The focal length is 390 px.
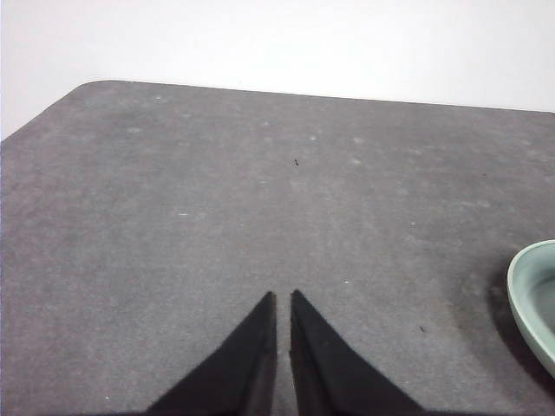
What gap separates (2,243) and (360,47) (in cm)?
59.1

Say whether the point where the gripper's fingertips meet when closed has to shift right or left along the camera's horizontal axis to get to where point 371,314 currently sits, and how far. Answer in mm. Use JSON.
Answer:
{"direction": "right", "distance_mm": 61}

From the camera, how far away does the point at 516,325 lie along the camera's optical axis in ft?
0.927

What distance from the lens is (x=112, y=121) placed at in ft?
1.747

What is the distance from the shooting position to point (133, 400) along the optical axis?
21.3 cm

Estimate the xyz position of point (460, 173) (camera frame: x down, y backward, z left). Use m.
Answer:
(-0.043, -0.492, -0.220)

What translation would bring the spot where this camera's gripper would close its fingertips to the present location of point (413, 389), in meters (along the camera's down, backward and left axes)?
(0.077, -0.110, -0.075)

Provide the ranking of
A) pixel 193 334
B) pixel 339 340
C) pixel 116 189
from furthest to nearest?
pixel 116 189
pixel 193 334
pixel 339 340

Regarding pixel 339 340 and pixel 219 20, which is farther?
pixel 219 20

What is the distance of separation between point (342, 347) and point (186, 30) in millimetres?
671

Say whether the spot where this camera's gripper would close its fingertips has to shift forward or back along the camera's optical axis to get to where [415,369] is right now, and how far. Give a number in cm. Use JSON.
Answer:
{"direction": "forward", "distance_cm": 12.1}

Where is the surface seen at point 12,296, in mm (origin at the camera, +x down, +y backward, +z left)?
(60, -265, 182)

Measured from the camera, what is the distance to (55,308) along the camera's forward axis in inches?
10.27

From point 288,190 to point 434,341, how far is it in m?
0.213

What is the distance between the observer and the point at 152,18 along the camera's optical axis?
2.090 ft

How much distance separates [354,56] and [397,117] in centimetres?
13.4

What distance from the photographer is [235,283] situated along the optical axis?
0.294m

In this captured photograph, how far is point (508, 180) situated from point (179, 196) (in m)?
0.392

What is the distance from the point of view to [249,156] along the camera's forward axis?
1.575ft

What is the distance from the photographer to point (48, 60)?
66.2 centimetres

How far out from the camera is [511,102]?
0.743 meters

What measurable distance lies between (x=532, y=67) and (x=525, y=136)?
0.175 m

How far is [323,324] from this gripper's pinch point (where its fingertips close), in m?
0.026

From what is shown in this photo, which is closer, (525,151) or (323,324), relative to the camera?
(323,324)

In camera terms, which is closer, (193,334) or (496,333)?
(193,334)

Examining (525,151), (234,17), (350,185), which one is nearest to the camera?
(350,185)

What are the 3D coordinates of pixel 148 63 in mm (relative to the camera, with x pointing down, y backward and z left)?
(-247, -675, 231)
